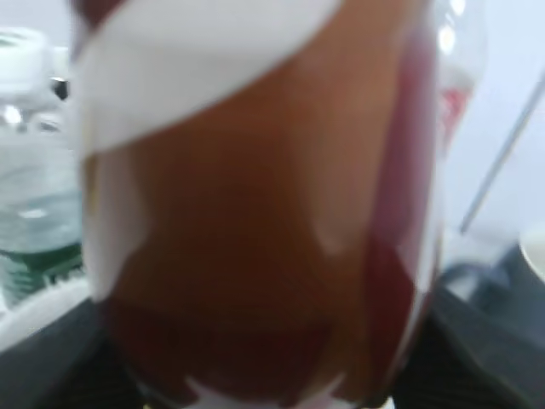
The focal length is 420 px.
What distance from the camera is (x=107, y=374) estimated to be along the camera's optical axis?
0.08 m

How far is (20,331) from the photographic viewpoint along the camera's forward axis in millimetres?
167

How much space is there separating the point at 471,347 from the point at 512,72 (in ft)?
0.92

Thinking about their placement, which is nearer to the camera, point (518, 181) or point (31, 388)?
point (31, 388)

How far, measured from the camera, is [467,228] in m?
0.37

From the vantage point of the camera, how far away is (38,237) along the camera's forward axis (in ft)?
0.66

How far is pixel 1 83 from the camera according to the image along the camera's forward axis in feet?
0.68

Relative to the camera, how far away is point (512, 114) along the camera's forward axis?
30.8 cm

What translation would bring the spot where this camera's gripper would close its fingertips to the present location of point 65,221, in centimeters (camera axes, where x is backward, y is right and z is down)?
(-8.7, -10.2, -0.9)

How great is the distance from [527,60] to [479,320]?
0.27 metres

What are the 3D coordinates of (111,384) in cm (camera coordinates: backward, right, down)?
(-8.0, -3.1, 3.7)

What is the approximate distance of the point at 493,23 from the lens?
28.3 cm

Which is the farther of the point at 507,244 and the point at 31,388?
the point at 507,244

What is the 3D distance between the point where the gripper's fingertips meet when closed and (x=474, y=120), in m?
0.26

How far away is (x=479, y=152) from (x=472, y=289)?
12.6 centimetres

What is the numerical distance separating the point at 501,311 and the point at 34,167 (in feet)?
0.83

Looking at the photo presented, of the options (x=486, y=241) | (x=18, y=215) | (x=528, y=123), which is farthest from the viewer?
(x=486, y=241)

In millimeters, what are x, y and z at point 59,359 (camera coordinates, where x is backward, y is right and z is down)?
(-68, -35, 28)

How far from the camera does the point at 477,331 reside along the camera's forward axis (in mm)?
75

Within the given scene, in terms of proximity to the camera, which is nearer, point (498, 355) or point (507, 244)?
point (498, 355)

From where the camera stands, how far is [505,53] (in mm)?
289

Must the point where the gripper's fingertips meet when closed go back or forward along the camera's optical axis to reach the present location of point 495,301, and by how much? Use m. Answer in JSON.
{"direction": "forward", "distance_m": 0.117}

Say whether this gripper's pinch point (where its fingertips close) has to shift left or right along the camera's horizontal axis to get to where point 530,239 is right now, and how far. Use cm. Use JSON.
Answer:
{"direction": "right", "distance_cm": 15.9}

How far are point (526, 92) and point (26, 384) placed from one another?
0.33 meters

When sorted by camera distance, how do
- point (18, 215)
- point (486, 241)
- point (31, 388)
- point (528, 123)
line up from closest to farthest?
point (31, 388) < point (18, 215) < point (528, 123) < point (486, 241)

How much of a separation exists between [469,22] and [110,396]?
1.005 ft

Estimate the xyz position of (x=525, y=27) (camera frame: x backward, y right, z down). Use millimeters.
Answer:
(-277, 166, -106)
